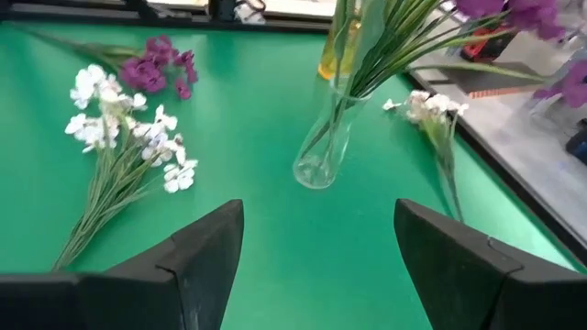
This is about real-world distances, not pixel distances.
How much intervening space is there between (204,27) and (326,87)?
0.935ft

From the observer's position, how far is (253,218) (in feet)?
1.159

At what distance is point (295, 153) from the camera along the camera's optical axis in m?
0.441

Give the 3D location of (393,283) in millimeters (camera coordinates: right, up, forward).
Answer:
(116, -137, 336)

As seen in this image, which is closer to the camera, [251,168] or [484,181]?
[251,168]

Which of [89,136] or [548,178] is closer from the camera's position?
[89,136]

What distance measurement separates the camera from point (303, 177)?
40.1 centimetres

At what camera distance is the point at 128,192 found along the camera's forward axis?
0.332 m

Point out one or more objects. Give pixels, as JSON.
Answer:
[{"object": "clear glass vase", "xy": [323, 146]}]

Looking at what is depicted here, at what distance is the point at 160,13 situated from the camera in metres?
0.564

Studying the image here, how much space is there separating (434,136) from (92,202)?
502mm

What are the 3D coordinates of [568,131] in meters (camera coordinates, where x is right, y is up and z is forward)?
(2.487, 0.285, 2.649)

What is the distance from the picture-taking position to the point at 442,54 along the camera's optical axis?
3.048 metres

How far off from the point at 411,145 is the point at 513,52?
3853mm

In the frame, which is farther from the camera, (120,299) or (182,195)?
(182,195)

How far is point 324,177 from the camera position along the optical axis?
0.390m

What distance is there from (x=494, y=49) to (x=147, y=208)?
386.2 centimetres

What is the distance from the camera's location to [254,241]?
33.5 centimetres
